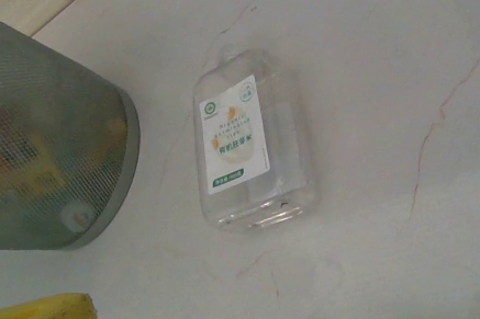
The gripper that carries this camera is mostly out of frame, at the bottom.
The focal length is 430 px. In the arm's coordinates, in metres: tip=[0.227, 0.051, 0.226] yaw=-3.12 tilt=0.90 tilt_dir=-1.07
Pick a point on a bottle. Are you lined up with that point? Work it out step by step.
Bottle: pixel (255, 172)
Going straight down, the gripper lands at: (476, 303)
Offset right in the image ≈ -0.139 m
Offset up in the image ≈ 0.092 m
Image right, in the arm's axes = (cos(yaw), sin(yaw)) = (cos(-3.12), sin(-3.12)) = (-1.000, -0.022)
Image up, in the arm's axes = (-sin(yaw), cos(yaw)) = (0.022, -1.000)
Move = offset right · image right + offset up · image up = -0.139 · (-1.000, -0.022) + 0.092 · (0.022, -1.000) = (0.141, -0.089) m
Target = tip + move = (0.227, 0.051) + (0.141, -0.089) = (0.368, -0.038) m
Length of the move = √(0.141² + (-0.089)²) = 0.167 m
Lined up (within 0.02 m)? 0.167 ≥ 0.02, so no
